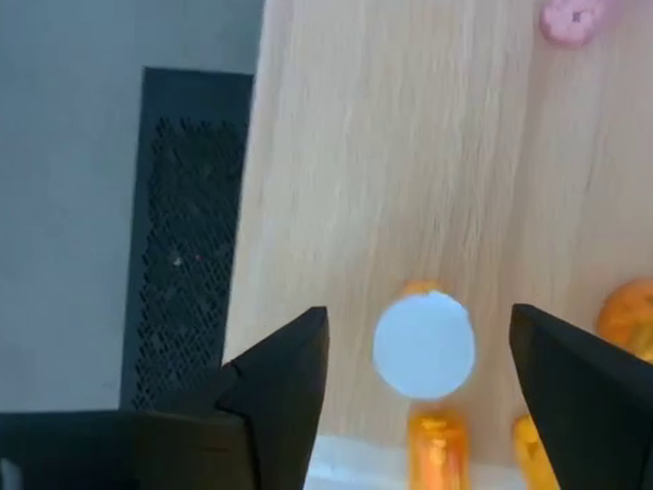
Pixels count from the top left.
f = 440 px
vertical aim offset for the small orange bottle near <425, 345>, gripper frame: down: 0.5 cm
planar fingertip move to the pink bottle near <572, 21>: right: 6.0 cm; up: 7.9 cm
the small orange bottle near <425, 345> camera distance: 11.1 cm
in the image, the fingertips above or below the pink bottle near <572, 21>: below
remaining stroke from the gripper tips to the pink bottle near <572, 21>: 8.1 cm
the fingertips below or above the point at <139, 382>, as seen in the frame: above
